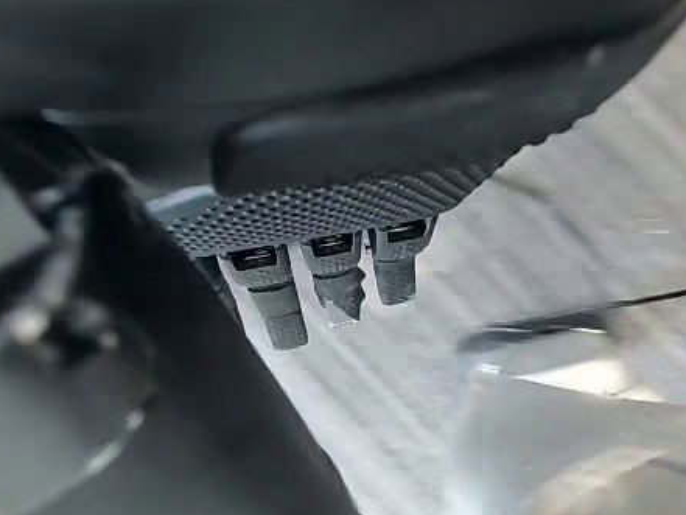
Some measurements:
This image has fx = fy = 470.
### Kindly provide the distance between pixel column 14, row 431 and pixel column 276, row 212. Give it in metres.
About 0.053m, straight-line.

### Find the distance between pixel column 276, row 212 and the camera. Give it in metres.
It's about 0.092m away.

### Compare the depth of pixel column 651, row 101 and pixel column 234, row 229. Which is farther?
Probably pixel column 651, row 101.

